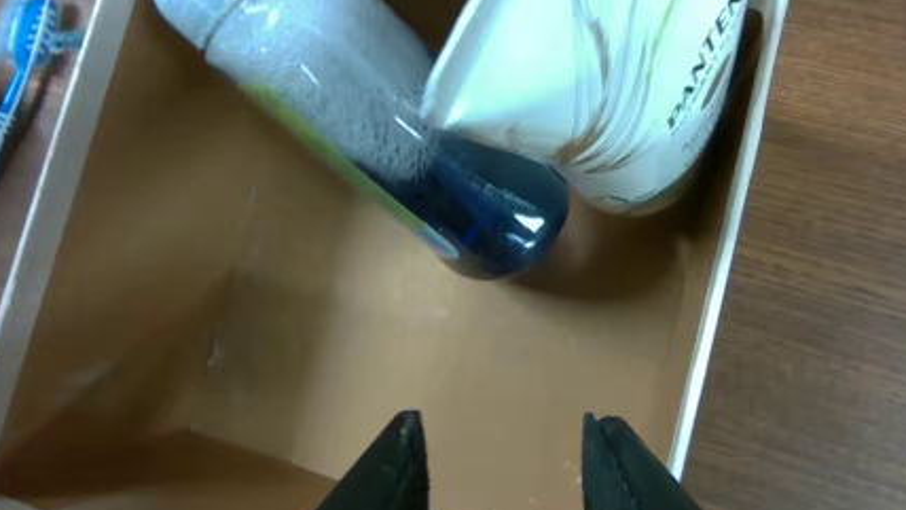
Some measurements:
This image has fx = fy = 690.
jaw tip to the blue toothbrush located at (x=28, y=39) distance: 32.4 cm.
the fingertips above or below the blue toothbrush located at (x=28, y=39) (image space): Below.
